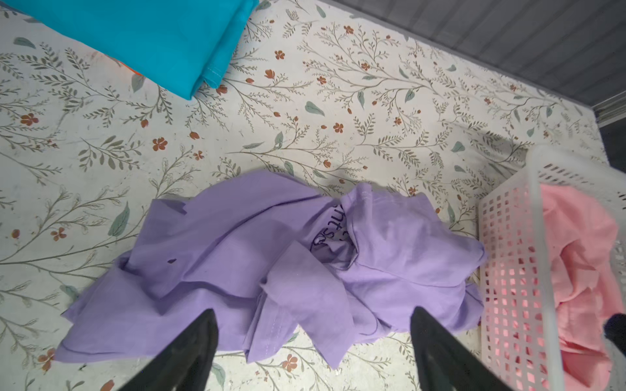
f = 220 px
the spot at [407, 260] depth from viewpoint: 237 mm.
dist the spot at [335, 198] to the spot at [146, 123]: 245 mm.
the spot at [543, 139] camera range: 438 mm.
point-to-point distance the spot at [464, 264]–the spot at [503, 322]: 86 mm.
the spot at [464, 264] depth estimate: 248 mm.
the spot at [146, 123] depth value: 266 mm.
straight-line distance the spot at [543, 139] to the spot at [223, 15]: 601 mm.
depth reading for the spot at [503, 322]: 259 mm.
